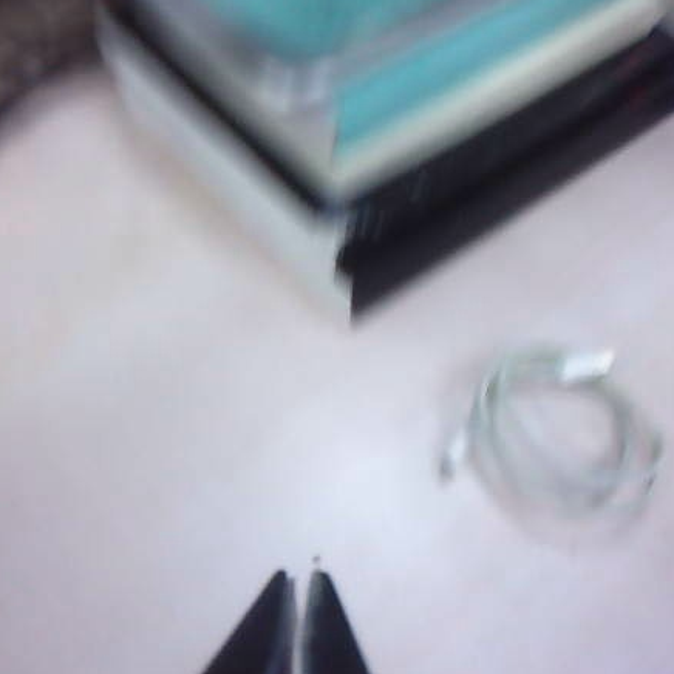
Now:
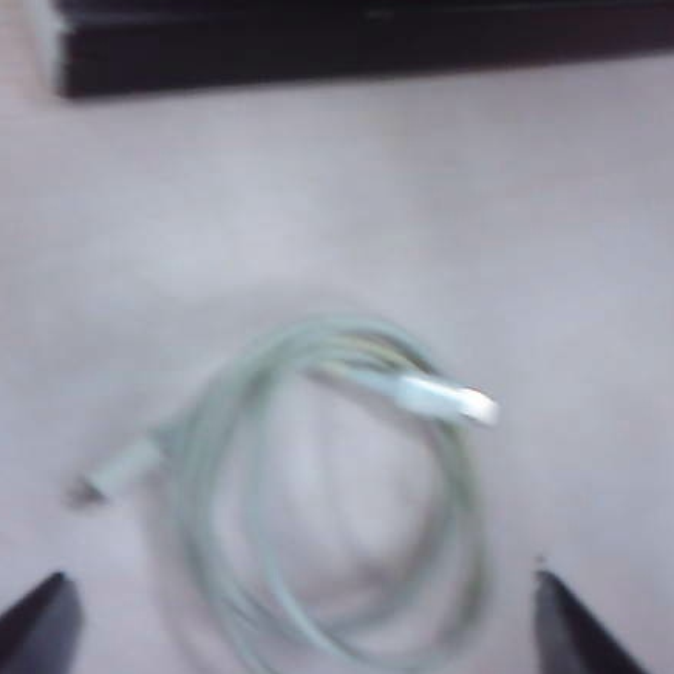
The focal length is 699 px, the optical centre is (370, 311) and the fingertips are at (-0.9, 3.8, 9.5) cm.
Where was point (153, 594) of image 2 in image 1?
[497, 511]
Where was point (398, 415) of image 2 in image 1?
[567, 384]
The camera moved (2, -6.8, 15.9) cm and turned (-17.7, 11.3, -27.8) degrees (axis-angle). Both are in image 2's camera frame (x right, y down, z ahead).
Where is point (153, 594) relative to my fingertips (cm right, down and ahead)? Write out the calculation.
Same point in image 1: (497, 511)
Lens distortion: small
Without the rotation = (497, 511) rotated by (17.7, -11.3, 27.8) degrees = (308, 298)
Shift in y = 298 − 594 = -296 px
Pixels from centre = 298 − 311 = -13 px
Depth = (focal length × move down − pixels from centre × move ahead) / shift = (699 × (-6.8) − (-13) × 15.9) / (-296) = (-4753.2 − (-206.7)) / (-296) = -4546.5 / (-296) = 15.4 cm
Right of the camera = (x − centre x) × depth / focal length = (153 − 370) × 15.4 / 699 = -4.8 cm
Down from the camera = (y − centre y) × depth / focal length = (594 − 311) × 15.4 / 699 = 6.2 cm
Offset = (right, down, depth) − fingertips = (-4.8, 6.2, 15.4) − (-0.9, 3.8, 9.5) = (-3.9, 2.4, 5.9) cm
Would the fingertips close on that exact spot? no
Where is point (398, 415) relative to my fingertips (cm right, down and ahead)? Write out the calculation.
Same point in image 1: (567, 384)
Lens distortion: small
Without the rotation = (567, 384) rotated by (17.7, -11.3, 27.8) degrees = (425, 224)
Shift in y = 224 − 415 = -191 px
Pixels from centre = 224 − 311 = -87 px
Depth = (focal length × move down − pixels from centre × move ahead) / shift = (699 × (-6.8) − (-87) × 15.9) / (-191) = (-4753.2 − (-1383.3)) / (-191) = -3369.9 / (-191) = 17.6 cm
Right of the camera = (x − centre x) × depth / focal length = (398 − 370) × 17.6 / 699 = 0.7 cm
Down from the camera = (y − centre y) × depth / focal length = (415 − 311) × 17.6 / 699 = 2.6 cm
Offset = (right, down, depth) − fingertips = (0.7, 2.6, 17.6) − (-0.9, 3.8, 9.5) = (1.6, -1.2, 8.1) cm
Would the fingertips close on that exact spot? no
